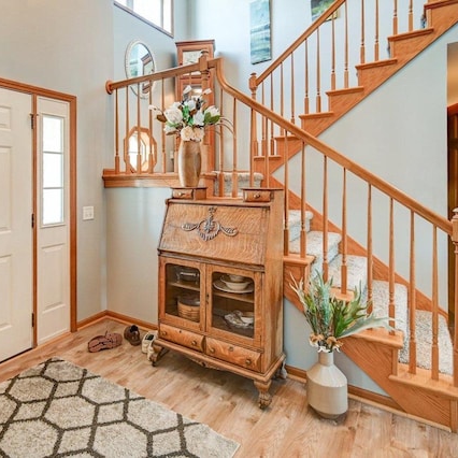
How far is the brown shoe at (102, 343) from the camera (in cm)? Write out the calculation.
Edges: (87, 345), (122, 338)
Actual size across the line of sight ~ 29.2 cm
Size in the image = sqrt((122 - 87)**2 + (345 - 338)**2) = 36 px
Focal length ~ 350 px
Distance = focal length * actual size / size in the image = 350 * 29.2 / 36 = 283.9 cm
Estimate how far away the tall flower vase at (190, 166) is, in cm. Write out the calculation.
Edges: (190, 140), (190, 187)
Actual size across the line of sight ~ 32.7 cm
Size in the image = 187 - 140 = 47 px
Distance = focal length * actual size / size in the image = 350 * 32.7 / 47 = 243.5 cm
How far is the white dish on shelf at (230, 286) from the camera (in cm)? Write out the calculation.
Edges: (213, 284), (253, 289)
Actual size across the line of sight ~ 25.7 cm
Size in the image = sqrt((253 - 213)**2 + (289 - 284)**2) = 40 px
Distance = focal length * actual size / size in the image = 350 * 25.7 / 40 = 224.9 cm
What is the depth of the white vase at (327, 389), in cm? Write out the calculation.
Edges: (325, 351), (327, 418)
Actual size across the line of sight ~ 36.5 cm
Size in the image = sqrt((327 - 325)**2 + (418 - 351)**2) = 67 px
Distance = focal length * actual size / size in the image = 350 * 36.5 / 67 = 190.7 cm
